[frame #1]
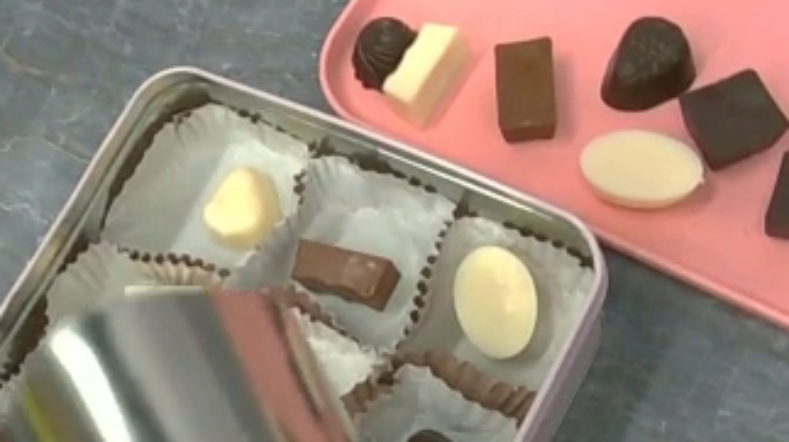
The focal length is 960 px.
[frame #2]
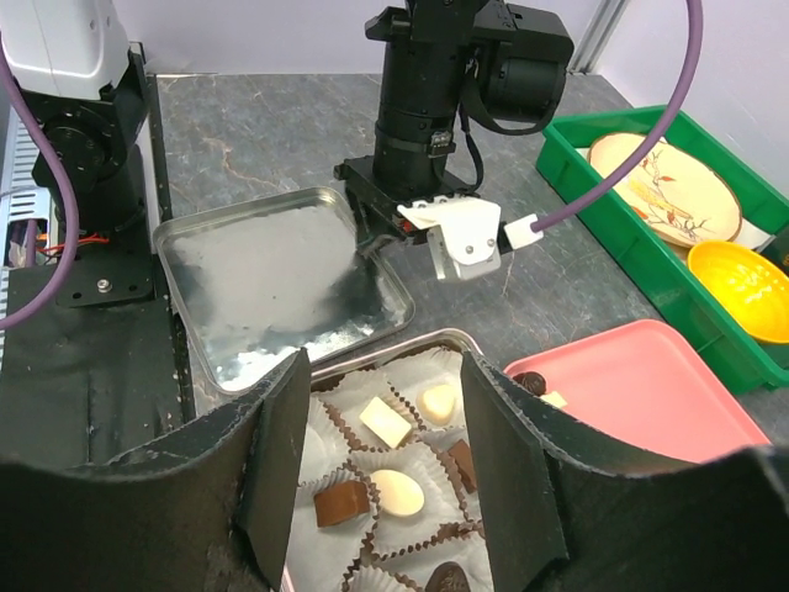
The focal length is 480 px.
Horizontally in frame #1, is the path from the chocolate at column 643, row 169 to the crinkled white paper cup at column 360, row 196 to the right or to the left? left
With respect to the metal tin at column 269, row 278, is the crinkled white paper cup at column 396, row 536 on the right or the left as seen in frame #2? right
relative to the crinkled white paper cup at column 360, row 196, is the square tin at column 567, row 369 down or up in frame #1 down
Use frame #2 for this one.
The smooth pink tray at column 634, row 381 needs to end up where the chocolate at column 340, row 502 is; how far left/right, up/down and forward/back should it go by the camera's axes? 10.1 inches left, 2.1 inches down, 5.4 inches back
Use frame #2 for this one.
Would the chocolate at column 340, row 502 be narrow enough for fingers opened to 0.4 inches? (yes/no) no
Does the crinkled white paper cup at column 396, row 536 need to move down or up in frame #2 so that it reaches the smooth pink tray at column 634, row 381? up
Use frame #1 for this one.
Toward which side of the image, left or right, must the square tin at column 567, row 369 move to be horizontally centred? left
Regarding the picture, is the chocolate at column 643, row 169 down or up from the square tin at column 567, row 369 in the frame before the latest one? up
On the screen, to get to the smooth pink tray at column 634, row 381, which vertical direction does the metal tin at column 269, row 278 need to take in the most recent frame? down
